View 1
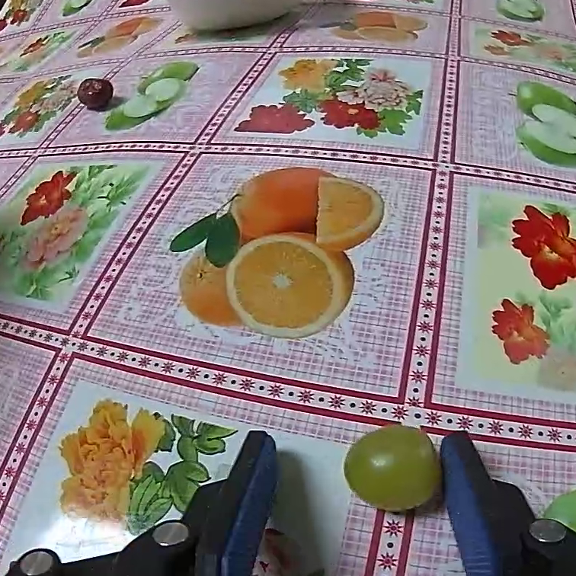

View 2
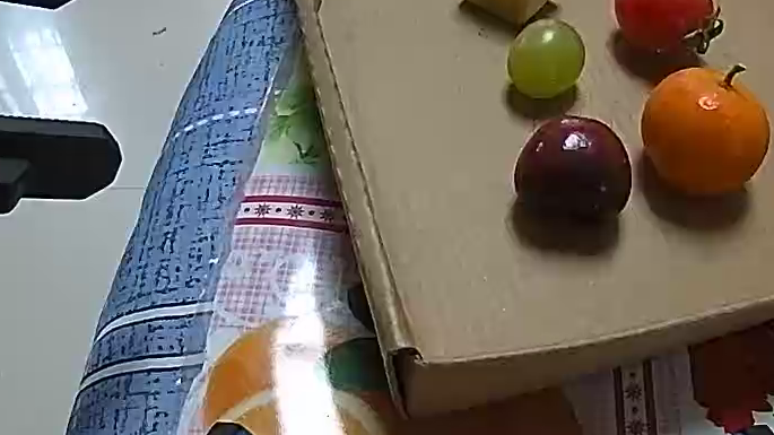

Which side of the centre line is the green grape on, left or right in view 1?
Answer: right
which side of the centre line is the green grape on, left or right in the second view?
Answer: right
